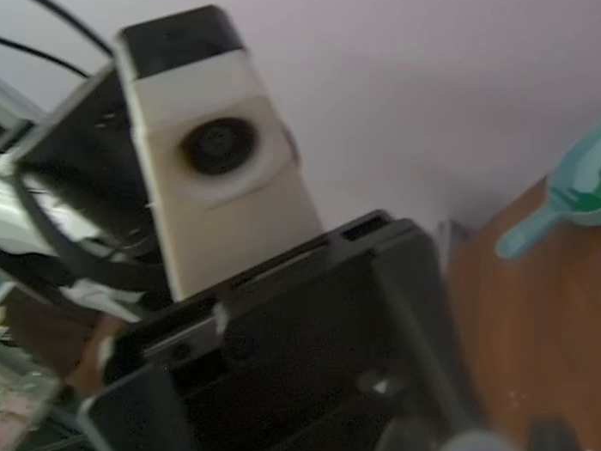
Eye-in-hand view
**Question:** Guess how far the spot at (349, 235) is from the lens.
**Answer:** Around 202 millimeters

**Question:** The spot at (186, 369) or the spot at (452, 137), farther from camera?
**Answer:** The spot at (452, 137)

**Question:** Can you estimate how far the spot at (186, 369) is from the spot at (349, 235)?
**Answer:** Around 60 millimeters

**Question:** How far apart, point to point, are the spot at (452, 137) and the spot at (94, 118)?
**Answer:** Around 544 millimeters

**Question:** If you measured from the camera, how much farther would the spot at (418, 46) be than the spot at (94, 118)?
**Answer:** Around 412 millimeters

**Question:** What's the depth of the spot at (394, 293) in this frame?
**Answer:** Around 176 millimeters

